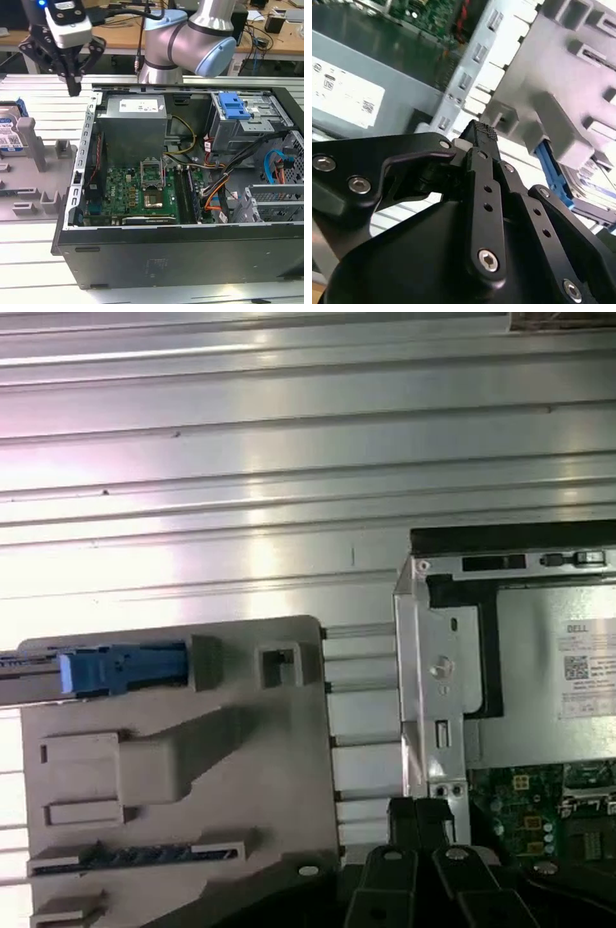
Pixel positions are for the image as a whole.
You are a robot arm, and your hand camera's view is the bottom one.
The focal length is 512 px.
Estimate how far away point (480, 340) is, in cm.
39.0
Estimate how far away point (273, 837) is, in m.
0.364
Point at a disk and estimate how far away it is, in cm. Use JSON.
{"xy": [118, 670], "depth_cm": 24.3}
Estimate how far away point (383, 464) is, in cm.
38.4
